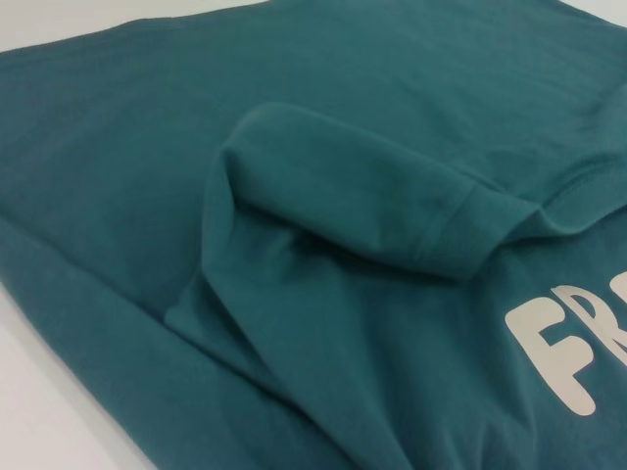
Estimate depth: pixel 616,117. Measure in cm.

39.0

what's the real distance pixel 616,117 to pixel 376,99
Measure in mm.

155

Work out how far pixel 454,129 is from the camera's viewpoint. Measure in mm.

371

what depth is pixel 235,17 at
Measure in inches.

18.1

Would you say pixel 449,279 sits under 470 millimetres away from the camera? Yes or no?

Yes.

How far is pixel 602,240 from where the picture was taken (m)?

0.306

